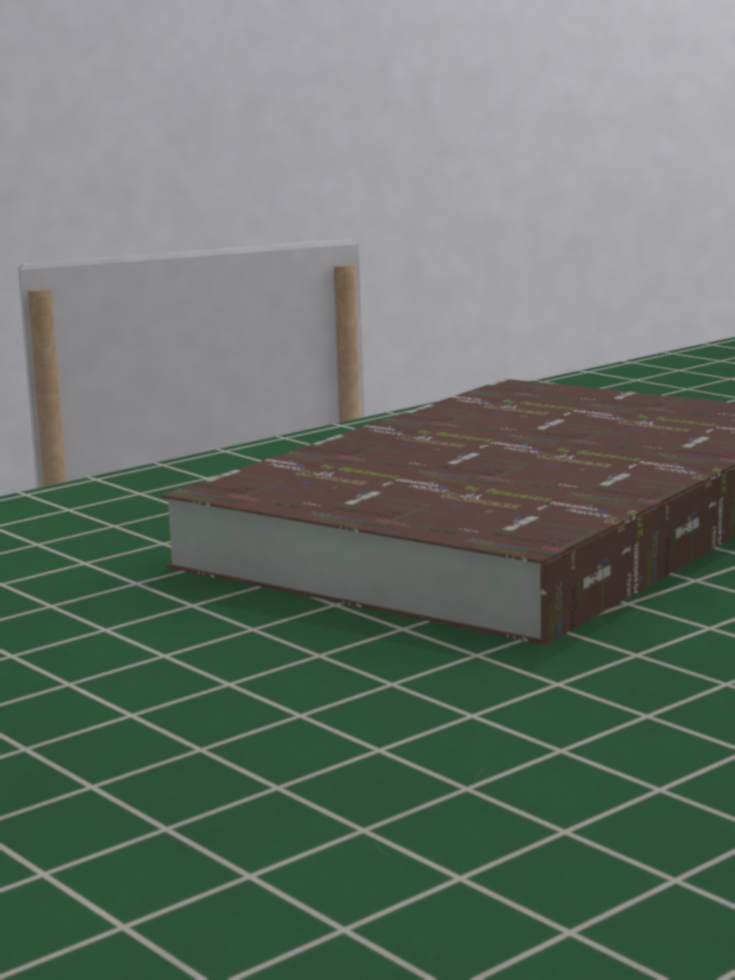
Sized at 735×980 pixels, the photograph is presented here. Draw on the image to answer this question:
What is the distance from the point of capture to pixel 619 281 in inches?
122.79

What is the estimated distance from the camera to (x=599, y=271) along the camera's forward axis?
10.175ft

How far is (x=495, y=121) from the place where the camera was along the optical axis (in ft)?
9.757

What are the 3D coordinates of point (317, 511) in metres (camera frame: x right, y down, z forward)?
(-0.018, 0.008, 0.654)

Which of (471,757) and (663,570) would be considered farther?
(663,570)

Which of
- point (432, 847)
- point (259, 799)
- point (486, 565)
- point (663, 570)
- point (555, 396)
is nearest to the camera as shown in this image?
point (432, 847)

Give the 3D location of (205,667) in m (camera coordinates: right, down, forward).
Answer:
(-0.053, 0.058, 0.584)

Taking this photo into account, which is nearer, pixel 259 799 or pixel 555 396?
pixel 259 799

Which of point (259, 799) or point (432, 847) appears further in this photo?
point (259, 799)

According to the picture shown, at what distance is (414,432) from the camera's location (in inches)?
30.36

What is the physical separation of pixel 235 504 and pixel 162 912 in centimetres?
25.9

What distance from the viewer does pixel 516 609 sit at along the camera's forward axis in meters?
0.600

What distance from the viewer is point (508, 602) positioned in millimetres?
601

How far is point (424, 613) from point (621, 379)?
0.416 m

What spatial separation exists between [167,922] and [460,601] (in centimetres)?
21.7

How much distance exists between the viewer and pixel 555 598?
1.951ft

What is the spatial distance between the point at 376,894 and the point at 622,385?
59.8cm

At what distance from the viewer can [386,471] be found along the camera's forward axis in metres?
0.707

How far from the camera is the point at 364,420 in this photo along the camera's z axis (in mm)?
927

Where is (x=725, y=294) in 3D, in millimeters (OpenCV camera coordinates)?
(638, -349, 3194)

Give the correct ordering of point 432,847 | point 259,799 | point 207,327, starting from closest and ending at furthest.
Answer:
point 432,847
point 259,799
point 207,327

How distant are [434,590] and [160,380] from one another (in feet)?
5.276

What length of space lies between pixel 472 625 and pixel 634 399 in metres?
0.241
